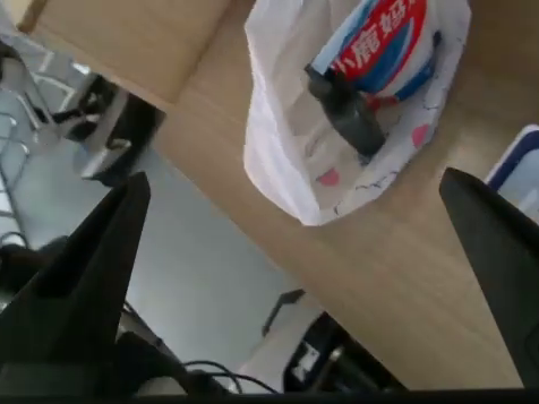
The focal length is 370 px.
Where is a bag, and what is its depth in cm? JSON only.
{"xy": [281, 142], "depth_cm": 40.2}
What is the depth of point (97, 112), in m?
1.87
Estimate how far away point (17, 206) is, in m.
2.66
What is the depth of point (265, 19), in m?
0.41
